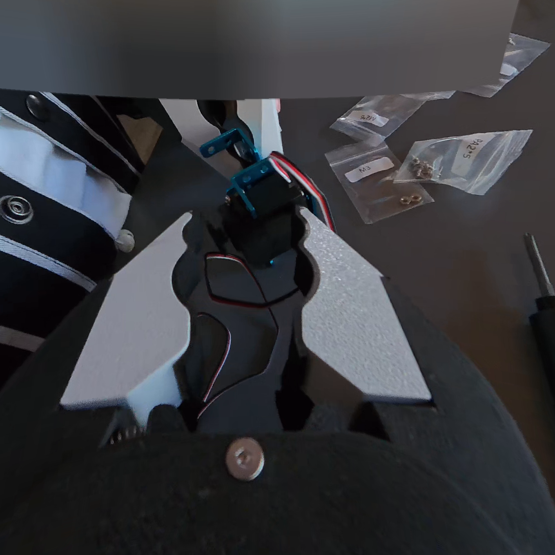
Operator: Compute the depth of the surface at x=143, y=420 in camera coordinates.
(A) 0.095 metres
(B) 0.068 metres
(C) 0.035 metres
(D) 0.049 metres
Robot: B
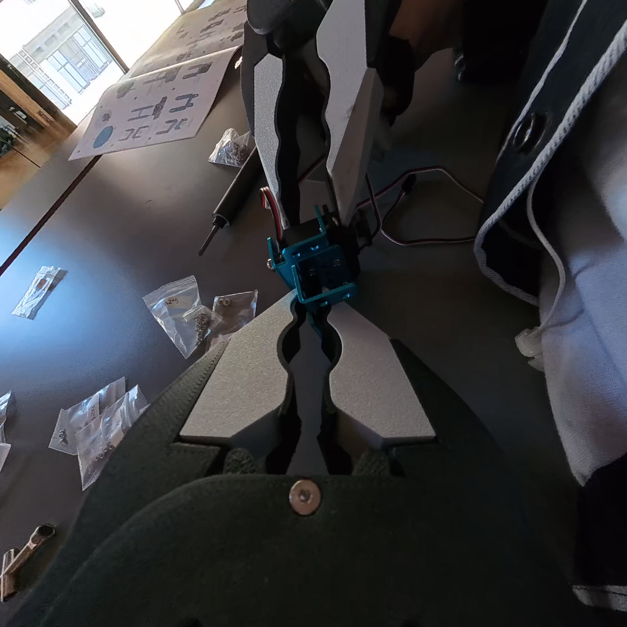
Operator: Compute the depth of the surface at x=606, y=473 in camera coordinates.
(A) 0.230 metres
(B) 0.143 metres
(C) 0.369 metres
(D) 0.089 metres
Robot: D
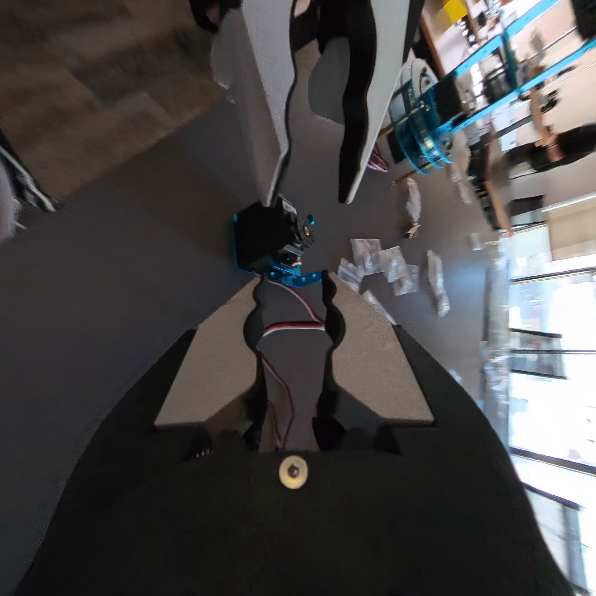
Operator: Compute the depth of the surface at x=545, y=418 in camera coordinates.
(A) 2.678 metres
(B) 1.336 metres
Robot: A
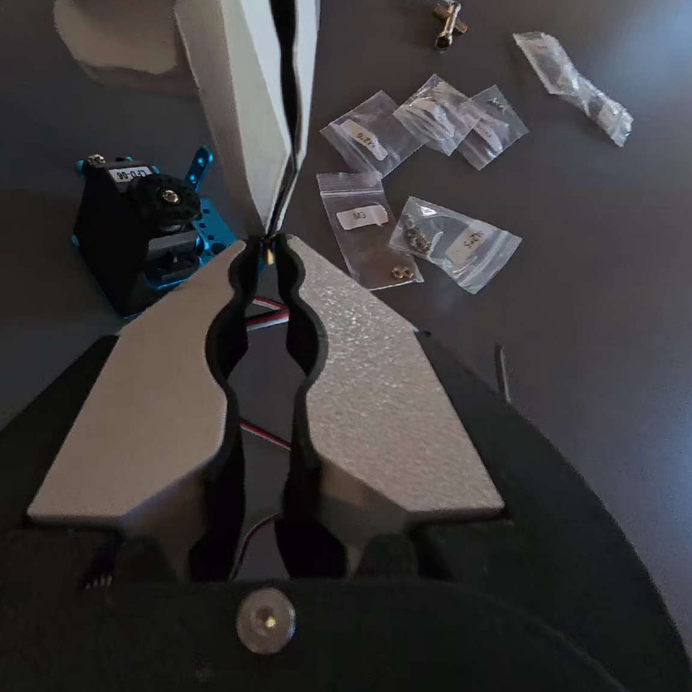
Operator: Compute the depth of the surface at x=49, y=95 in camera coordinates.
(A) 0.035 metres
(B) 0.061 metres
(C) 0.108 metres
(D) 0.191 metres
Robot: D
